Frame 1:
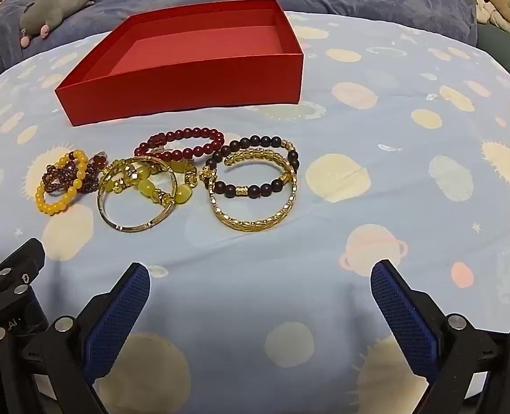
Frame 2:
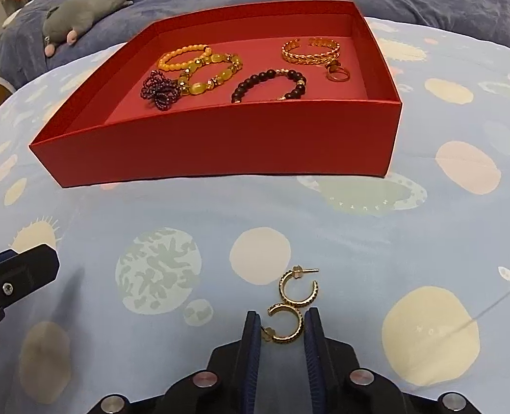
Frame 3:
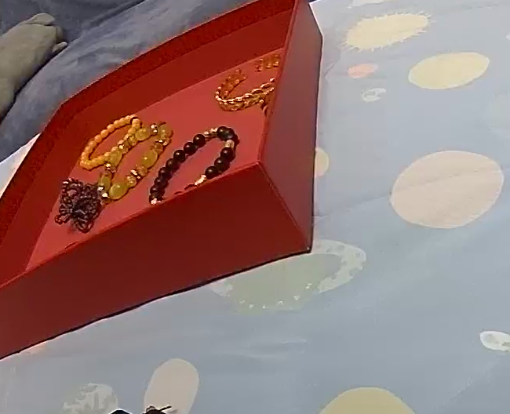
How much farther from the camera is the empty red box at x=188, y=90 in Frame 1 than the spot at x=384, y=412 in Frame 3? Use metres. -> 0.083 m
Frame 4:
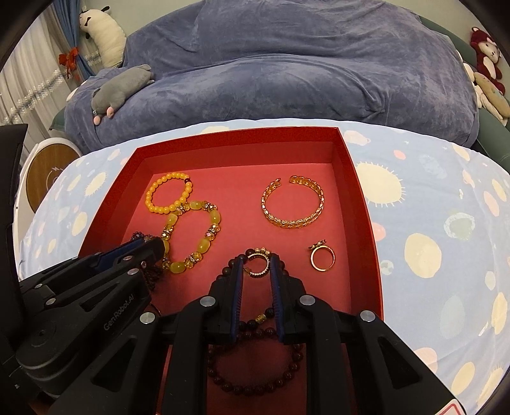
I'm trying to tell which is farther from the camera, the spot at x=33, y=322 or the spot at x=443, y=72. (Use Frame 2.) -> the spot at x=443, y=72
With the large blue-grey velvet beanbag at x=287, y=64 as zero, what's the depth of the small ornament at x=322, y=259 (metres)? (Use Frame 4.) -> roughly -0.453 m
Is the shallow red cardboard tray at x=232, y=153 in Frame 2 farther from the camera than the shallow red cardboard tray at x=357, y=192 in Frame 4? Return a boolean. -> true
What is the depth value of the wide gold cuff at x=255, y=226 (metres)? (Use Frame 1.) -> roughly 0.164 m
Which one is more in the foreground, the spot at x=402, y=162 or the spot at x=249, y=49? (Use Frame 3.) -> the spot at x=402, y=162
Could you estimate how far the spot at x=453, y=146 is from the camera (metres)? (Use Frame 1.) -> roughly 0.204 m
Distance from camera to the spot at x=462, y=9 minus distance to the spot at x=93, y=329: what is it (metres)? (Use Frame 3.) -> roughly 0.075 m
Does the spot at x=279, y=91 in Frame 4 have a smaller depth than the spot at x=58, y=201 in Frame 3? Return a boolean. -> false
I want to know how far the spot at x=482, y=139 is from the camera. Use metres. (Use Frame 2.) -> roughly 0.174 m
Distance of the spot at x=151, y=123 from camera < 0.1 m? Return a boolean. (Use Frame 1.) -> false
